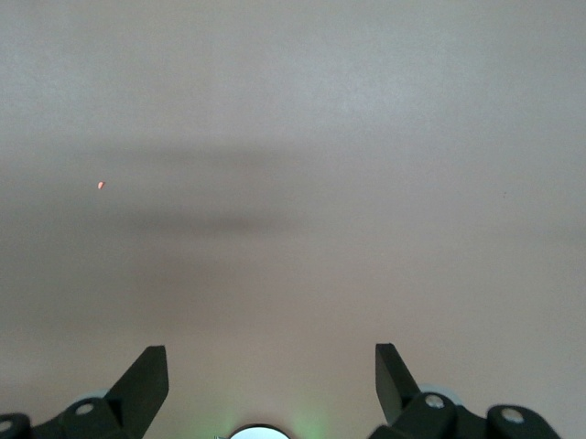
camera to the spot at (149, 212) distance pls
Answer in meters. 0.589 meters
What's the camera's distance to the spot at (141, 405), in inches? 4.9 inches
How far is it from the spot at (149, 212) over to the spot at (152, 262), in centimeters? 8.9 centimeters
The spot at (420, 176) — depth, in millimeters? 567 millimeters
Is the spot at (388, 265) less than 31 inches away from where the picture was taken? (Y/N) Y
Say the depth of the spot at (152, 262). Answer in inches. 24.2 inches
